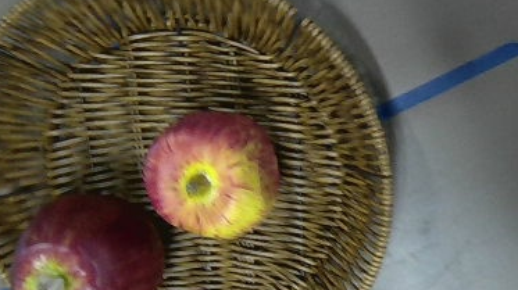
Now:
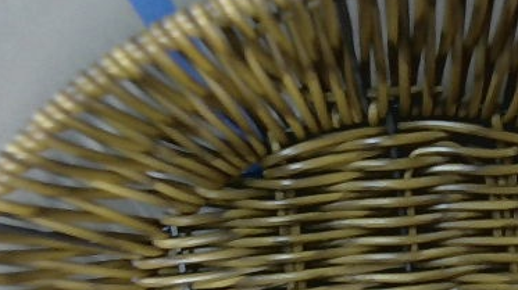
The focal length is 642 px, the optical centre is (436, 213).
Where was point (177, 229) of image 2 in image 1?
[78, 69]
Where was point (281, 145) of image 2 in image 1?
[127, 34]
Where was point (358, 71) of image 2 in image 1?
[157, 5]
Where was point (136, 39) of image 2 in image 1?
out of view
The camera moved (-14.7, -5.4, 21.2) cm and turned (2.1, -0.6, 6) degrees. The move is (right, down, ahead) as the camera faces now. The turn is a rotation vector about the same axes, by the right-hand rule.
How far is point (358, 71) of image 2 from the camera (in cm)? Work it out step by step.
Same point in image 1: (157, 5)
Lens distortion: small
Without the rotation = (157, 5) rotated by (-2.1, 0.6, -6) degrees = (149, 61)
Parallax in x = 149 - 358 = -209 px
Pixels from centre = 149 - 436 = -287 px
Depth = (focal length · move right - pixels from centre · move ahead) / parallax = (642 · (-14.7) - (-287) · 21.2) / (-209) = (-9437.4 - (-6084.4)) / (-209) = -3353 / (-209) = 16.0 cm
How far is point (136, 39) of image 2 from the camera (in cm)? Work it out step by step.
Same point in image 1: out of view, so can't triangulate
Estimated depth ≈ 13.7 cm
